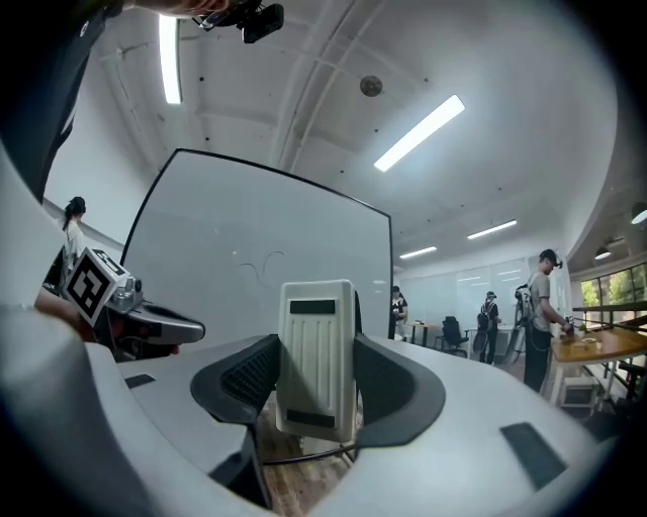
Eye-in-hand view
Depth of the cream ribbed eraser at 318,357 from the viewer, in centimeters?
~9.5 centimeters
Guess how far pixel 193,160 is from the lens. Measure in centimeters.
~49.1 centimeters
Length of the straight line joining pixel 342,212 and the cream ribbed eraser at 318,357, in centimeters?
~74.4 centimeters
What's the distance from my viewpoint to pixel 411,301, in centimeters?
~481.4 centimeters
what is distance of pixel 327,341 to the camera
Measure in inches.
~3.8 inches
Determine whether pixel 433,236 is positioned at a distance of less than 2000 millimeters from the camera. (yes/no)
no
